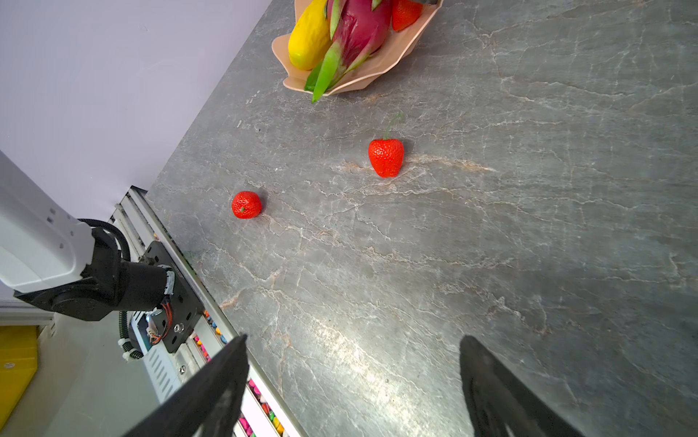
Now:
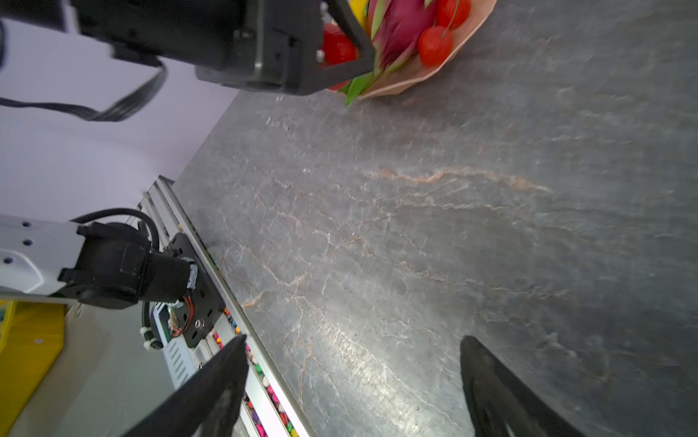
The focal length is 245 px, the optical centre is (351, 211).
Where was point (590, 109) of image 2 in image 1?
[527, 95]
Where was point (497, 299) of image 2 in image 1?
[453, 273]
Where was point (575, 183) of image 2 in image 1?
[516, 162]
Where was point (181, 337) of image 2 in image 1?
[161, 343]
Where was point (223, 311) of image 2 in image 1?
[202, 314]
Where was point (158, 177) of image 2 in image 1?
[130, 188]
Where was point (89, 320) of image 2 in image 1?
[63, 339]
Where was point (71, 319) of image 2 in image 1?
[44, 341]
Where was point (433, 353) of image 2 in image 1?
[399, 329]
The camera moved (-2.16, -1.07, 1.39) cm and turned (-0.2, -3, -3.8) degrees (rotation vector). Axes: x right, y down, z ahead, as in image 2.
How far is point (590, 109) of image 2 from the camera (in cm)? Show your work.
Same point in image 1: (527, 95)
Lens distortion: small, but non-square pixels can throw off triangulation
Estimated depth ≈ 22.6 cm
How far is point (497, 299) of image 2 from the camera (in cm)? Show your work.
Same point in image 1: (453, 273)
Lens distortion: small
Corrected for the turn = (453, 273) rotated by (0.2, 3, 3.8) degrees = (464, 281)
Parallax in x = 464 - 497 = -33 px
Pixels from centre = 464 - 351 = 113 px
Depth = (focal length × move right - pixels from centre × move ahead) / parallax = (245 × (-2.16) - 113 × 1.39) / (-33) = (-529.2 - 157.07) / (-33) = -686.27 / (-33) = 20.8 cm
